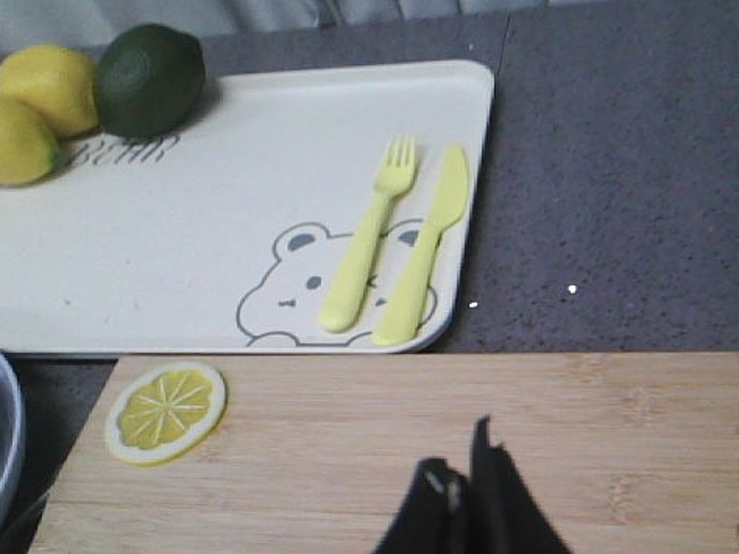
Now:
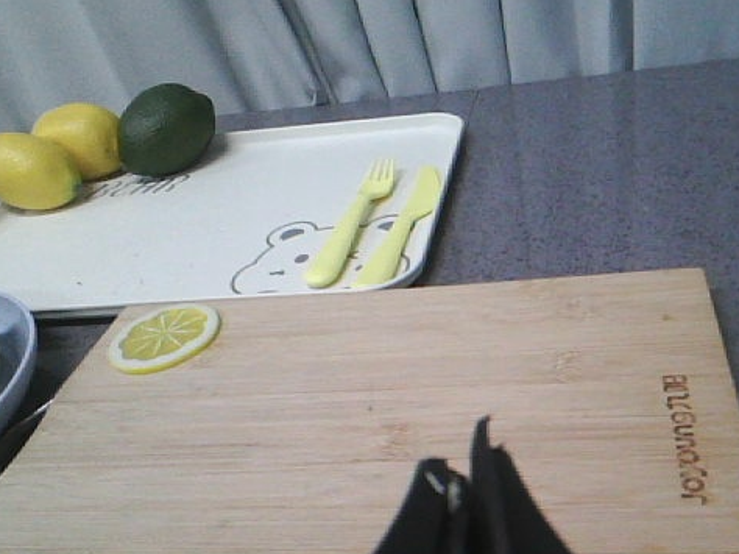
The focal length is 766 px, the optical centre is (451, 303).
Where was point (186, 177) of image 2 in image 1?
[176, 139]
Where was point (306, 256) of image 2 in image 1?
[319, 279]
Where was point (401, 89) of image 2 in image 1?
[418, 9]
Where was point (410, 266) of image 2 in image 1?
[438, 306]
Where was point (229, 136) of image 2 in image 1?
[223, 82]
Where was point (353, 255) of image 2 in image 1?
[372, 281]
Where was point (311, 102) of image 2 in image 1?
[313, 22]
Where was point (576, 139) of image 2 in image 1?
[626, 107]
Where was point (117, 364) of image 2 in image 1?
[116, 452]
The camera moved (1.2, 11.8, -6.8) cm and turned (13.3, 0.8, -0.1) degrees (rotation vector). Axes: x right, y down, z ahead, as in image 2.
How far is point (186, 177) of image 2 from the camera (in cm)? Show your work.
Same point in image 1: (176, 139)
Lens distortion: small
With the camera's turn undone = (176, 139) rotated by (-13.3, -0.8, 0.1) degrees = (170, 318)
Parallax in y = 318 − 177 = 141 px
Pixels from centre = 318 − 303 = 15 px
Depth = (focal length × move down − pixels from centre × move ahead) / parallax = (766 × 11.8 − 15 × (-6.8)) / 141 = (9038.8 − (-102)) / 141 = 9140.8 / 141 = 64.8 cm
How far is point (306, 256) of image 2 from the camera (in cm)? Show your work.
Same point in image 1: (319, 279)
Lens distortion: small
With the camera's turn undone = (319, 279) rotated by (-13.3, -0.8, 0.1) degrees = (305, 459)
Parallax in y = 459 − 256 = 203 px
Pixels from centre = 459 − 303 = 156 px
Depth = (focal length × move down − pixels from centre × move ahead) / parallax = (766 × 11.8 − 156 × (-6.8)) / 203 = (9038.8 − (-1060.8)) / 203 = 10099.6 / 203 = 49.8 cm
